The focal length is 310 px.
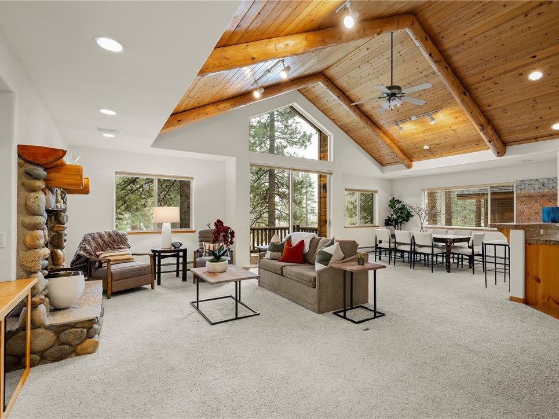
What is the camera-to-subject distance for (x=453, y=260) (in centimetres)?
760

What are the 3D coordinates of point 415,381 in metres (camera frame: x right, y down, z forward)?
(0.97, 1.23, 2.20)

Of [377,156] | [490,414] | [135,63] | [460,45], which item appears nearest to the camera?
[490,414]

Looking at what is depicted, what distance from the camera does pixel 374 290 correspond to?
11.8 ft

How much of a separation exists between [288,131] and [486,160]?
14.8 feet

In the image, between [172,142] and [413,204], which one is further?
[413,204]

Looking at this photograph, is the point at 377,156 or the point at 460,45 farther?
the point at 377,156

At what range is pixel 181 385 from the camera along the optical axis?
2224mm

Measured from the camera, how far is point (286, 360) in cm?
256

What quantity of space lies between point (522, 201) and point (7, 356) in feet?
29.6

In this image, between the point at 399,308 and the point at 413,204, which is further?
the point at 413,204

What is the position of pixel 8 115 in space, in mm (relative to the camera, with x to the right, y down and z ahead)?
(-2022, -704, 2424)

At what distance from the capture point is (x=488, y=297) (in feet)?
14.3

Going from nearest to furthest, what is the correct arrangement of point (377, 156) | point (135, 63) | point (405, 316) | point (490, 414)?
point (490, 414), point (135, 63), point (405, 316), point (377, 156)

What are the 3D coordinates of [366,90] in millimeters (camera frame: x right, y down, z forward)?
(1920, -2623, 6863)

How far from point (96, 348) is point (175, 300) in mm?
1541

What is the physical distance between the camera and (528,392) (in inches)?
81.2

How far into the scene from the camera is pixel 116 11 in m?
1.82

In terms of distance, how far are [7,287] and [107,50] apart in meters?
1.80

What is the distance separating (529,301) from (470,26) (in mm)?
3989

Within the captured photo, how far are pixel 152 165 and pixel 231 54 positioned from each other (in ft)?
11.5

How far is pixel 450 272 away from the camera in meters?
6.24

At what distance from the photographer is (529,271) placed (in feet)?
13.1
